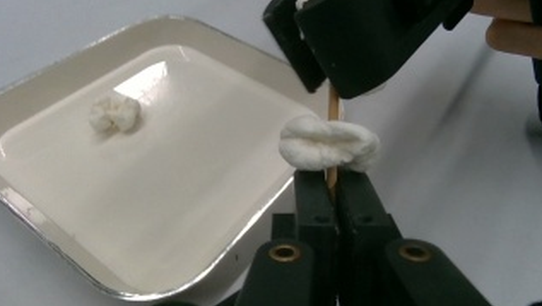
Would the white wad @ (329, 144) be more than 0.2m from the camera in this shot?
No

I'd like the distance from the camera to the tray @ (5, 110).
Approximately 0.198m

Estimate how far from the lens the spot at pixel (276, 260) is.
Approximately 0.066m

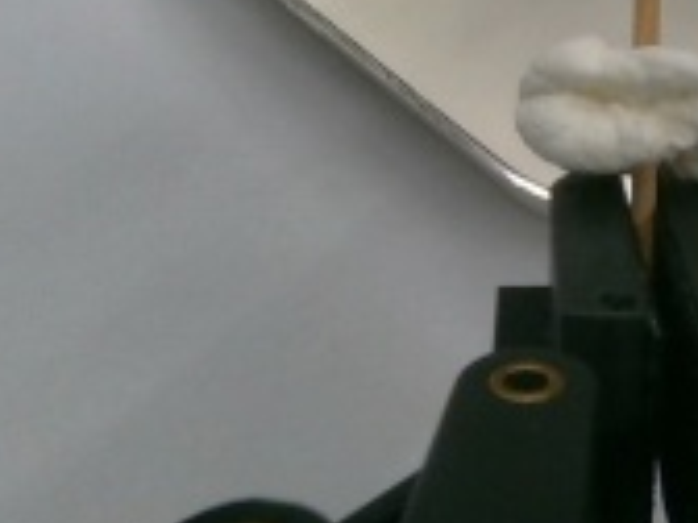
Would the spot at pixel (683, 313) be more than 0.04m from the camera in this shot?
Yes

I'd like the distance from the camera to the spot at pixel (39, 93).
Approximately 0.179m

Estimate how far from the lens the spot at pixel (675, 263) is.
Approximately 0.077m

